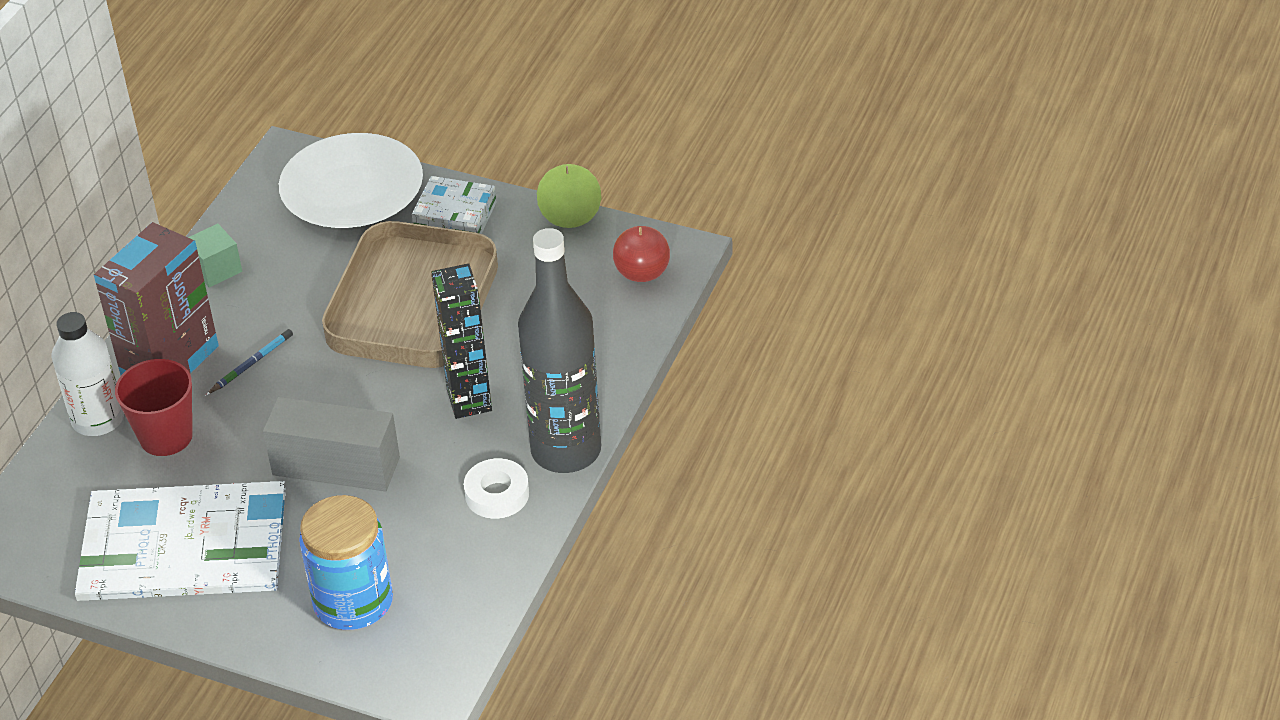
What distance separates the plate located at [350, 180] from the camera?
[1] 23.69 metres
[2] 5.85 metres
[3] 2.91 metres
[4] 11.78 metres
3
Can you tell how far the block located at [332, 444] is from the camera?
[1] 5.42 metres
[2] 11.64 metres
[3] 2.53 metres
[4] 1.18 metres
3
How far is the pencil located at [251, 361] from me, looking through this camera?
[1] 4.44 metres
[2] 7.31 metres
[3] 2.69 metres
3
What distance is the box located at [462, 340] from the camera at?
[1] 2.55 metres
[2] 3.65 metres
1
